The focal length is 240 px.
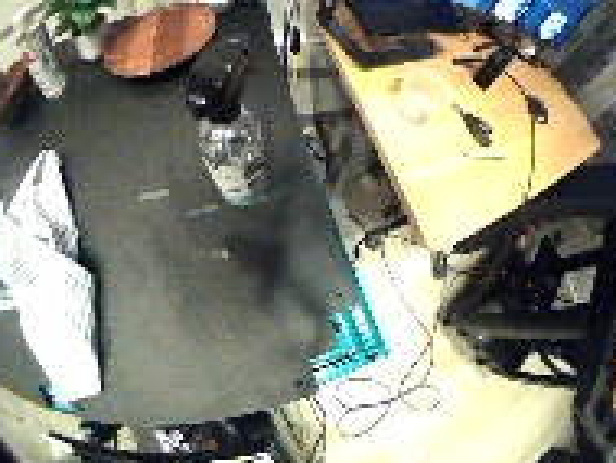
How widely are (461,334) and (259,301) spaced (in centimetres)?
106.7

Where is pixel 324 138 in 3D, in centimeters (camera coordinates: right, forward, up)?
(7.7, 124.0, 49.0)

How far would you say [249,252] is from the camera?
34.0 cm

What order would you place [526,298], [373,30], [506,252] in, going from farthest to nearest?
[506,252], [526,298], [373,30]

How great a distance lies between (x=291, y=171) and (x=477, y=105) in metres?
0.55

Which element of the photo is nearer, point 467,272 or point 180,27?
point 180,27

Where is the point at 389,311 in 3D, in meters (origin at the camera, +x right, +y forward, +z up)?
(0.369, 1.122, -0.392)

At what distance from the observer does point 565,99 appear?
63.9 cm

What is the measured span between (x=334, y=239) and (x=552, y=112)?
1.03 m

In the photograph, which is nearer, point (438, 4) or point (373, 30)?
point (373, 30)

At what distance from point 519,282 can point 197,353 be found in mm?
1322

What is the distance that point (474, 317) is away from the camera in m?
0.82

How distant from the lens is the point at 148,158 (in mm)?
355

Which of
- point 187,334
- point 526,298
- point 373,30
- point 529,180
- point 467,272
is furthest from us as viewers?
point 467,272

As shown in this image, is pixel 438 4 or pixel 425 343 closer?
pixel 438 4

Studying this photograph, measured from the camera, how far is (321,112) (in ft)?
3.84

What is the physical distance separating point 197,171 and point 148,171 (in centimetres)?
8.4

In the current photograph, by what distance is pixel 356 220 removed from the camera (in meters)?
1.19

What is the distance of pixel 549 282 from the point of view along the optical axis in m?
0.95

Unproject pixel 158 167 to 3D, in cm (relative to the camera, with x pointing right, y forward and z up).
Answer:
(-24.0, 35.4, 8.7)

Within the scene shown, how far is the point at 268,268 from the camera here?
0.34 meters

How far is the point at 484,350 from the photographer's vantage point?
864 mm

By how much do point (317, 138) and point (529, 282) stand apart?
1.37 m
